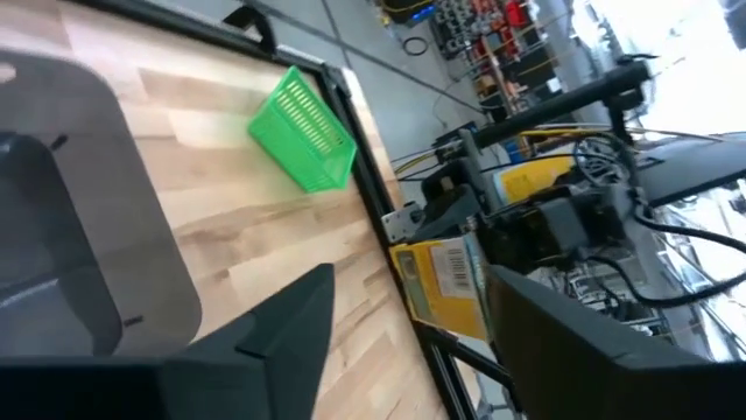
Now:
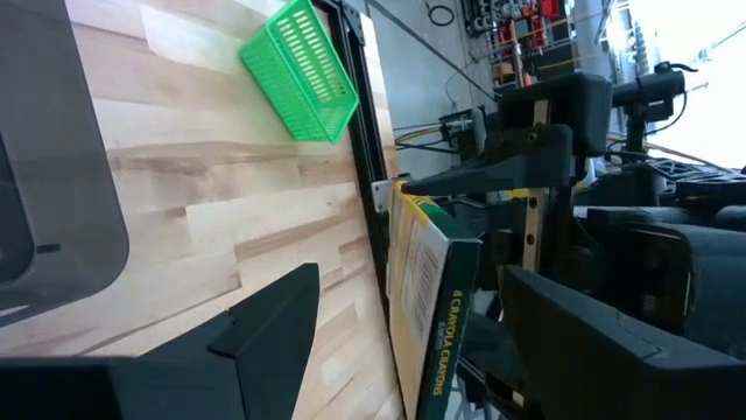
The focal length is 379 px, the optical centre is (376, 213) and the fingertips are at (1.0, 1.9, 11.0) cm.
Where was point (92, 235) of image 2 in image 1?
[170, 302]
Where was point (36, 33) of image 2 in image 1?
[108, 152]
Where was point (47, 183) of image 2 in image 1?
[127, 268]
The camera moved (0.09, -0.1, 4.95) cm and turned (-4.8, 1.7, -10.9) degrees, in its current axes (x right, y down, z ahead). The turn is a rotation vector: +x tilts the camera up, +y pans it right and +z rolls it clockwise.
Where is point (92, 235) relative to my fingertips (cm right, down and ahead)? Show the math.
Match in image 1: (170, 302)
Lens distortion: small
With the camera's turn undone = (170, 302) rotated by (4.8, -1.7, 10.9) degrees = (148, 229)
Parallax in x = 148 - 92 = 56 px
Pixels from centre = 148 - 376 = -228 px
Depth = (focal length * move right - pixels from centre * move ahead) / parallax = (379 * 0.09 - (-228) * 4.95) / 56 = (34.11 - (-1128.6)) / 56 = 1162.71 / 56 = 20.8 cm
Right of the camera ≈ -15.8 cm
Down from the camera ≈ 1.2 cm
From the fingertips = (right, down, depth) - fingertips = (-15.8, 1.2, 20.8) - (1.0, 1.9, 11.0) = (-16.8, -0.7, 9.8) cm
If I closed now, would that point be between the fingertips? no
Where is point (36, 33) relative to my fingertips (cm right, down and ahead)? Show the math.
Match in image 1: (108, 152)
Lens distortion: small
With the camera's turn undone = (108, 152) rotated by (4.8, -1.7, 10.9) degrees = (105, 64)
Parallax in x = 105 - 36 = 69 px
Pixels from centre = 105 - 376 = -271 px
Depth = (focal length * move right - pixels from centre * move ahead) / parallax = (379 * 0.09 - (-271) * 4.95) / 69 = (34.11 - (-1341.45)) / 69 = 1375.56 / 69 = 19.9 cm
Right of the camera ≈ -18.0 cm
Down from the camera ≈ -9.6 cm
From the fingertips = (right, down, depth) - fingertips = (-18.0, -9.6, 19.9) - (1.0, 1.9, 11.0) = (-19.0, -11.5, 8.9) cm
If I closed now, would that point be between the fingertips? no
